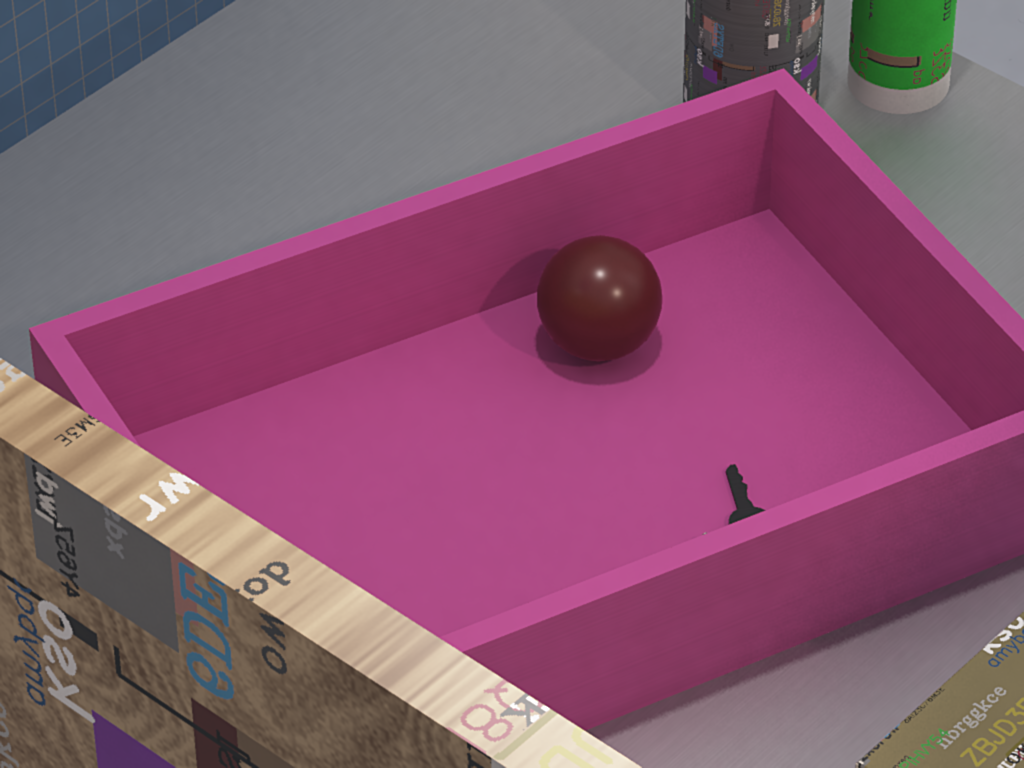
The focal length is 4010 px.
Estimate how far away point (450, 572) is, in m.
1.721
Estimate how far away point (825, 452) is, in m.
1.775
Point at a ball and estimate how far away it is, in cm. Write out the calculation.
Pixel: (599, 298)
Opposite edges: (537, 298), (662, 298)
Span in the image = 662 − 537 = 125 px
Actual span ≈ 5.6 cm
Depth = focal length × actual span ÷ span in the image = 4010 × 5.6 ÷ 125 = 179.6 cm
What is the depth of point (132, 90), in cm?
197.3
